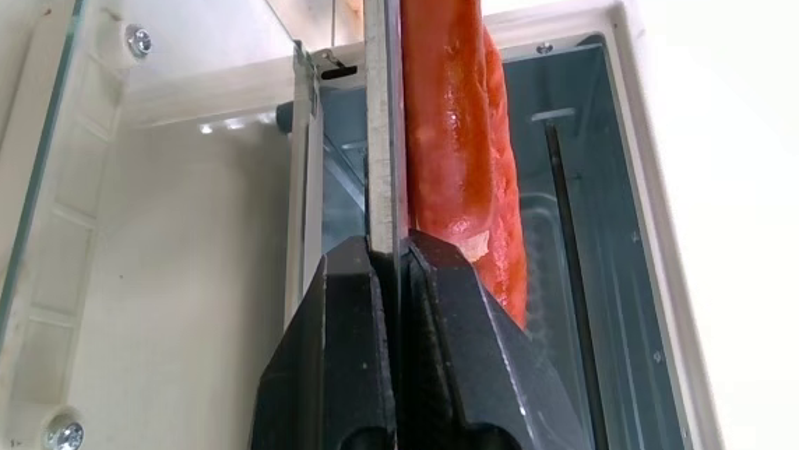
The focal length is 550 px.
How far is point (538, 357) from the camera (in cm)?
6.5
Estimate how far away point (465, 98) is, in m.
0.102
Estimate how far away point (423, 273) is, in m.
0.075
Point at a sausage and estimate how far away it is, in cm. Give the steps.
Position in the image: (444, 101)
Endpoints: (403, 66), (484, 61)
Span in pixels = sqrt((484 - 403)^2 + (66 - 61)^2) = 81 px
Physical span ≈ 1.5 cm
Depth = focal length * physical span / span in pixels = 550 * 1.5 / 81 = 10.2 cm
